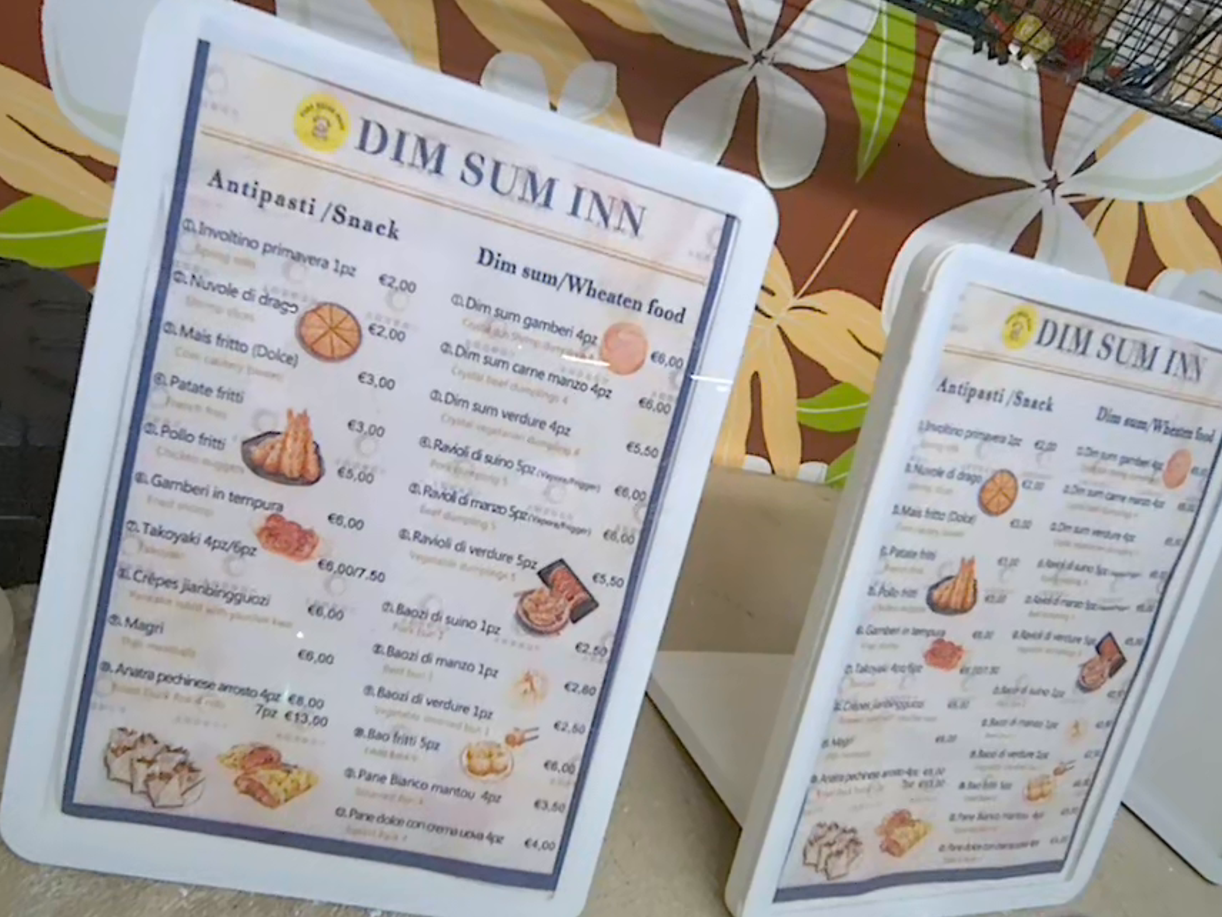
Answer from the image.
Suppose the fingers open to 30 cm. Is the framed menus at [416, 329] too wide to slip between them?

No.

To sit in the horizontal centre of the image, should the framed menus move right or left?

Right.

